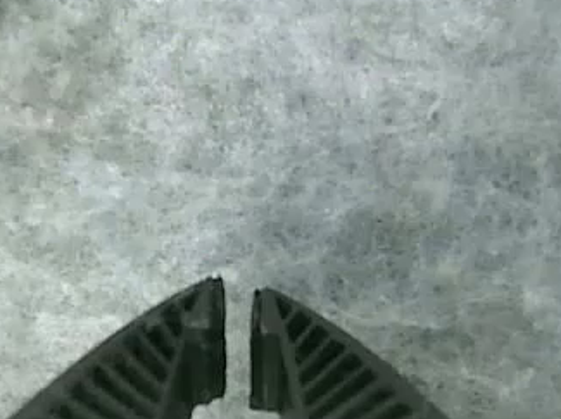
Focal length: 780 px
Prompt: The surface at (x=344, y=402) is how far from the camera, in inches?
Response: 4.2 in, roughly.

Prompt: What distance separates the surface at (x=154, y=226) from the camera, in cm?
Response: The depth is 15.0 cm.

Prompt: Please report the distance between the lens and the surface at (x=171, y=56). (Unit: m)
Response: Somewhere near 0.150 m.

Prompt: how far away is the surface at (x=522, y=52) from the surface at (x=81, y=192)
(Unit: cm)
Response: Looks like 8.7 cm.

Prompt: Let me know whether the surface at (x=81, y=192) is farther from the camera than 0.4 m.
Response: No.

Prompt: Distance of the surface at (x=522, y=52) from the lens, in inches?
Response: It's 5.6 in away.

